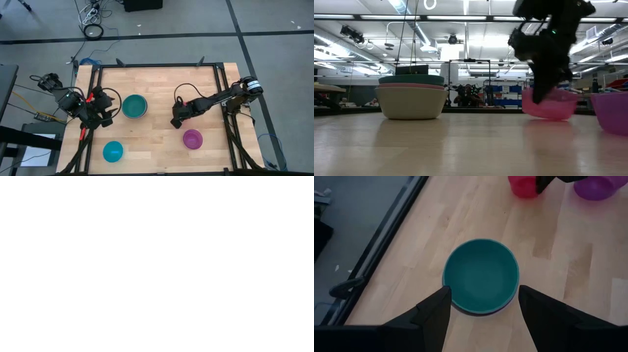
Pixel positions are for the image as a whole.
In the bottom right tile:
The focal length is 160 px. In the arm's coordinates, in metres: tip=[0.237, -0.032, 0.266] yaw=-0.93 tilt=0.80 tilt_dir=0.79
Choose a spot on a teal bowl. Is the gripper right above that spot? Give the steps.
Teal bowl: pixel (481, 275)
Where the gripper would land: (497, 325)
Gap right in the image ≈ -0.027 m
Gap up in the image ≈ 0.101 m
Image right, in the arm's axes = (cos(yaw), sin(yaw)) = (cos(-0.93), sin(-0.93)) = (0.598, -0.802)
Image up, in the arm's axes = (-sin(yaw), cos(yaw)) = (0.802, 0.598)
Move = gap right × image right + gap up × image up = -0.027 × (0.598, -0.802) + 0.101 × (0.802, 0.598) = (0.065, 0.082) m
Target = tip + move = (0.237, -0.032) + (0.065, 0.082) = (0.302, 0.050) m
Length of the move = √(0.065² + 0.082²) = 0.105 m
Lined up (within 0.02 m)? 0.105 ≥ 0.02, so no
